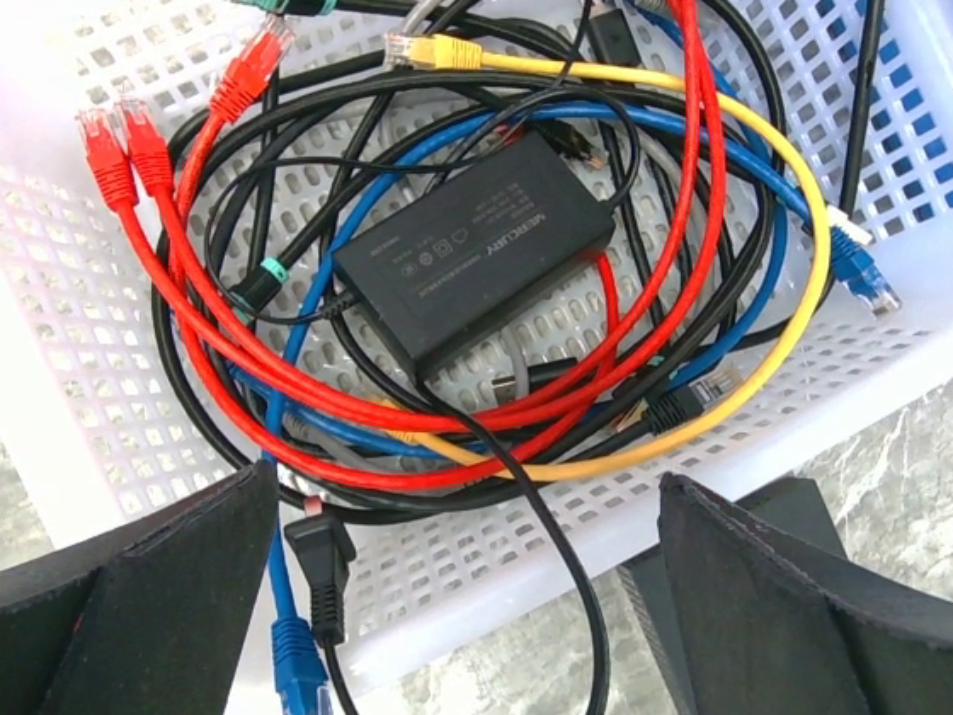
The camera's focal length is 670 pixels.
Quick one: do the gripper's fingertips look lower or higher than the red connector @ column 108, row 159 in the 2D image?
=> Lower.
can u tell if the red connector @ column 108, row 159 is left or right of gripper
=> Left.
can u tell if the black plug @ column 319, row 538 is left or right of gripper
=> Left.
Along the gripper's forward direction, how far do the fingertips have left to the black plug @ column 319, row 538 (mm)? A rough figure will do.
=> ~25 millimetres.
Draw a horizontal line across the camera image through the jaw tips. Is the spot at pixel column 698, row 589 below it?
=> Yes.
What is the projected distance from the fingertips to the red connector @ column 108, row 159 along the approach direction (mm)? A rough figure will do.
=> ~152 millimetres.
